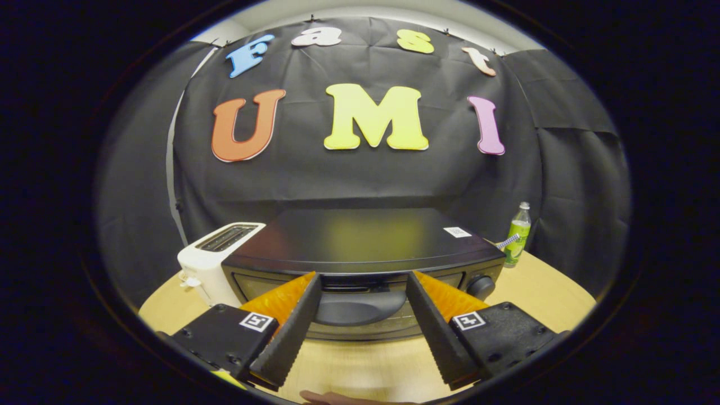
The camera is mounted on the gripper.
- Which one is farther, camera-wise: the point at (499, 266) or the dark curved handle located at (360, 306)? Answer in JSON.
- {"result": "point at (499, 266)"}
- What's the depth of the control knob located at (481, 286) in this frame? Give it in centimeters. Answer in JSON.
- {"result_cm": 15.2}
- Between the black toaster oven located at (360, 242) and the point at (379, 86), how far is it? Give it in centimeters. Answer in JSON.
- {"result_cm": 63.2}
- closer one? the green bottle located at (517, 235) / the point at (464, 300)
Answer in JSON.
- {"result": "point at (464, 300)"}
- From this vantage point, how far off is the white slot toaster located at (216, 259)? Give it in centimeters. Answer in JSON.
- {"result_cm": 18.9}
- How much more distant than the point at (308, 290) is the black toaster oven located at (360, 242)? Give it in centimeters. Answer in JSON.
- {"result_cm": 9.5}
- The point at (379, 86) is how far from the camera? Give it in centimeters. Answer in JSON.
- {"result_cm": 51.7}
